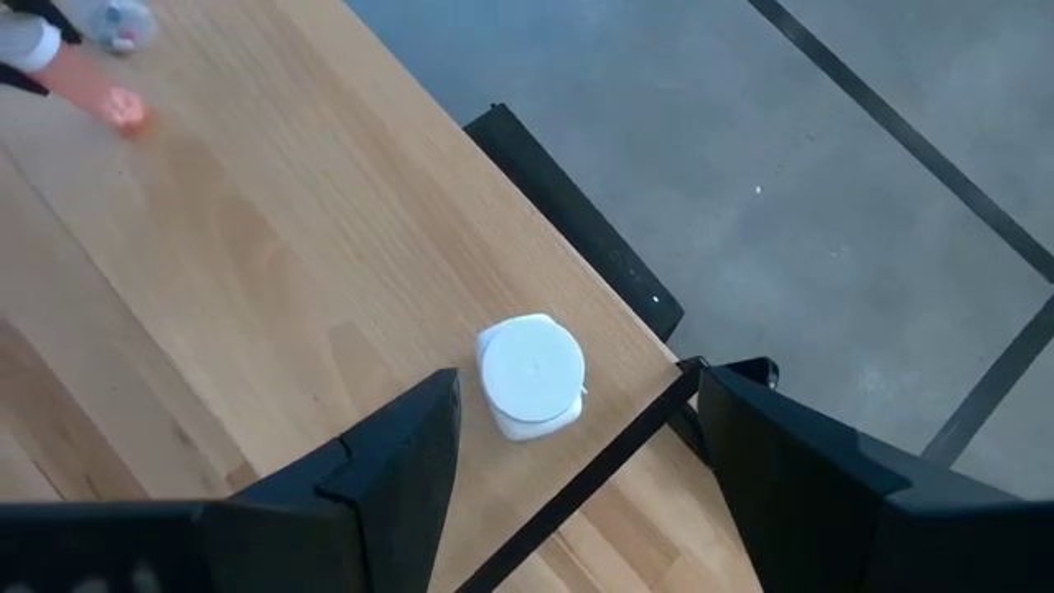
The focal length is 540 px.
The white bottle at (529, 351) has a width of four centimetres.
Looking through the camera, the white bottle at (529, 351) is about twenty centimetres away.
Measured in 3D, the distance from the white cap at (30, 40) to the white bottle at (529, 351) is twenty-six centimetres.
